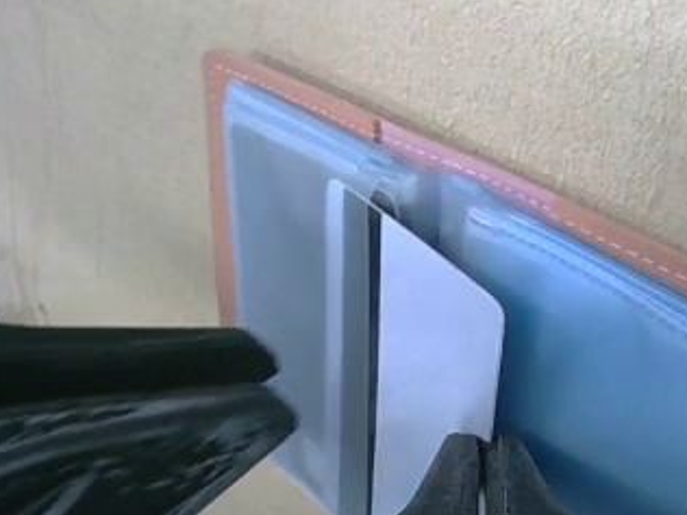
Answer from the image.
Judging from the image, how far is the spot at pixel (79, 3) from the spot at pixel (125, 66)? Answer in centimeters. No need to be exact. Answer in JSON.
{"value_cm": 3}
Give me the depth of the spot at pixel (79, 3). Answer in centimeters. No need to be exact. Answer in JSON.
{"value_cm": 27}
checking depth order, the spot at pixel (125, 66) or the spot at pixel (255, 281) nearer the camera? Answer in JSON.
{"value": "spot at pixel (255, 281)"}
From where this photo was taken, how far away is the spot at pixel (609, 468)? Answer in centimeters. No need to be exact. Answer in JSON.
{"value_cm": 13}
